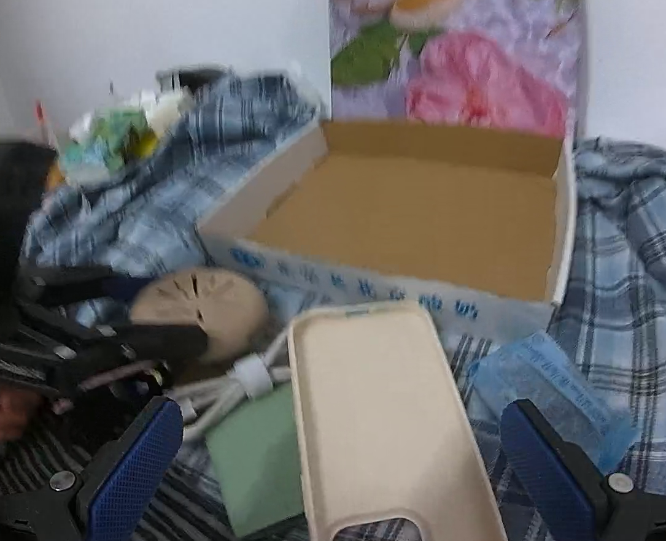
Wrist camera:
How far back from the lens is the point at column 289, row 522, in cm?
13.1 cm.
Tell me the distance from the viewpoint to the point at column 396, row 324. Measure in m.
0.188 m.
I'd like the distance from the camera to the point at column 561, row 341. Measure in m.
0.173 m.
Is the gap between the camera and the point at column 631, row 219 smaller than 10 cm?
No.
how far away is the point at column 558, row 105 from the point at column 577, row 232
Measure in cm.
14.5 cm.
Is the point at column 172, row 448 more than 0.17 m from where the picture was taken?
No.
